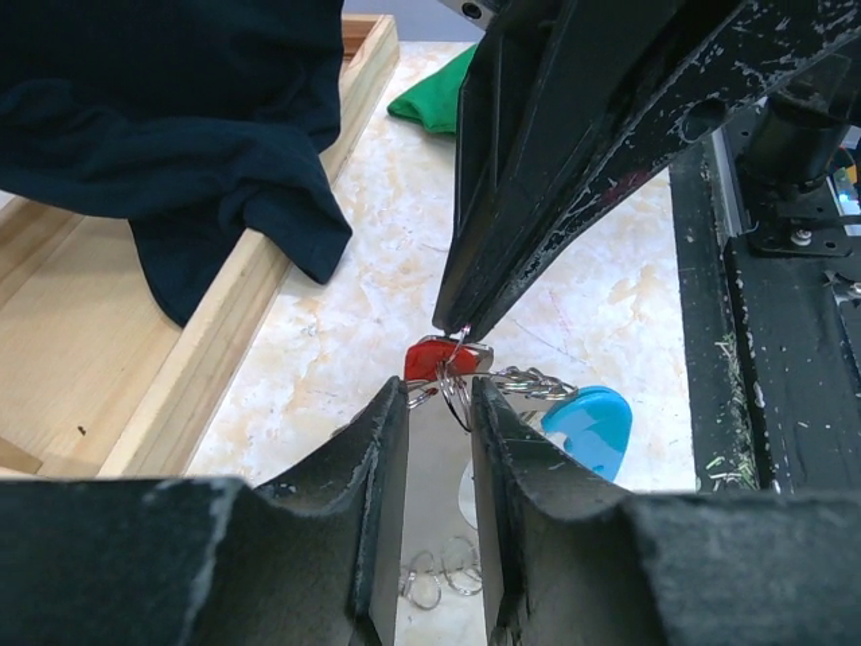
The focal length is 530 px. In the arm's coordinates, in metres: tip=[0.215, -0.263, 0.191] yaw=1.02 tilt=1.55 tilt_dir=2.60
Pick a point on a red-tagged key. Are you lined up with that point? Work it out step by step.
Red-tagged key: pixel (474, 357)
Spot straight below the gripper: (487, 559)
Error right in the image ≈ 0.010 m (measured parallel to the ground, though from here the point appears left of the landing spot)
Error up in the image ≈ 0.011 m
Image right, in the arm's axes = (cos(yaw), sin(yaw)) = (cos(1.02), sin(1.02)) = (0.523, 0.852)
Image up, in the arm's axes = (-sin(yaw), cos(yaw)) = (-0.852, 0.523)
Move = error right * image right + error up * image up = 0.010 * (0.523, 0.852) + 0.011 * (-0.852, 0.523) = (-0.004, 0.014) m
Goal = tip + move = (0.215, -0.263) + (-0.004, 0.014) = (0.211, -0.249) m
Length of the move = sqrt((-0.004)^2 + 0.014^2) = 0.015 m
Lined up (within 0.02 m)? 0.015 < 0.02, so yes
